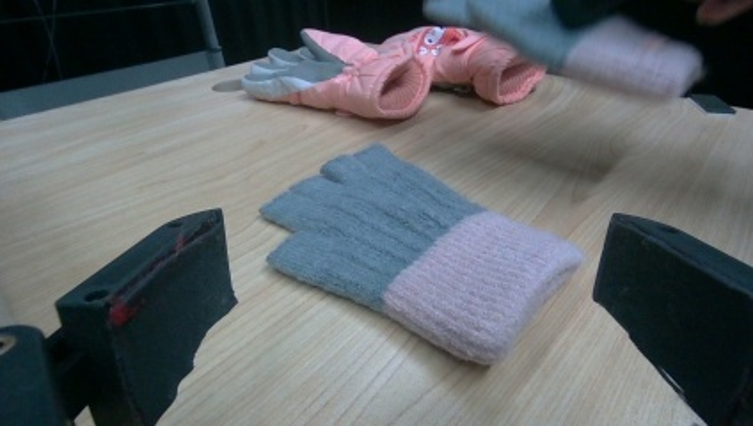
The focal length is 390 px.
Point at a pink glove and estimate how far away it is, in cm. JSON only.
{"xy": [466, 57], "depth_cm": 35.8}
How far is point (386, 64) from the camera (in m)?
0.32
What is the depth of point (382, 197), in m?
0.22
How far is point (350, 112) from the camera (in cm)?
34.9
